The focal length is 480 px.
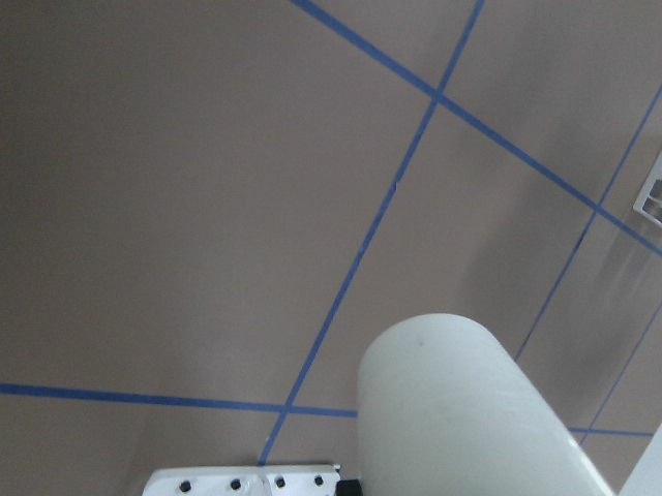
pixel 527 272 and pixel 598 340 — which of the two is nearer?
pixel 527 272

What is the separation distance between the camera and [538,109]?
0.541 meters

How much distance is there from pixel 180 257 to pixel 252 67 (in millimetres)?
170

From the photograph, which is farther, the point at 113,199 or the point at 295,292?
the point at 295,292

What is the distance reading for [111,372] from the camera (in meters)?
0.426

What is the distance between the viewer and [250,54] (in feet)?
1.257

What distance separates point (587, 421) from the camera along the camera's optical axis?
93.5cm

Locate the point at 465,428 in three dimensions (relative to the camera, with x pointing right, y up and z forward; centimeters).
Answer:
(3.8, -5.0, 13.5)

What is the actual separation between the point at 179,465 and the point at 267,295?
0.201 m

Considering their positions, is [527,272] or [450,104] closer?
[450,104]

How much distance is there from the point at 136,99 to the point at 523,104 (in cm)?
39.8

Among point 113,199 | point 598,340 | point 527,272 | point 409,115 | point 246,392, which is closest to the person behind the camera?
point 113,199

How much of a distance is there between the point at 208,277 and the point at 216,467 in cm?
22.4

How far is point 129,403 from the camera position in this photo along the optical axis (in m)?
0.446

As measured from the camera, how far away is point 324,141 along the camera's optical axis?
1.437ft

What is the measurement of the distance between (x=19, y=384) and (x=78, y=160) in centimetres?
19.2

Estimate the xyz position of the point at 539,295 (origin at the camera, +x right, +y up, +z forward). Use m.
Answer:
(0.296, -0.063, 0.685)

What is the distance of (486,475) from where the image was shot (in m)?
0.119

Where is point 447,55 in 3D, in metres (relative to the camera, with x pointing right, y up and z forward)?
(0.112, 0.189, 0.464)

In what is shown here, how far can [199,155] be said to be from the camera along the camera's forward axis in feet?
1.297

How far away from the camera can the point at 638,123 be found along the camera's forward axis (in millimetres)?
643

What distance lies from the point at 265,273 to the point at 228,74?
0.181 m

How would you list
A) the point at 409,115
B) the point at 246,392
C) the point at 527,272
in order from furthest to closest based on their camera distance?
1. the point at 527,272
2. the point at 246,392
3. the point at 409,115
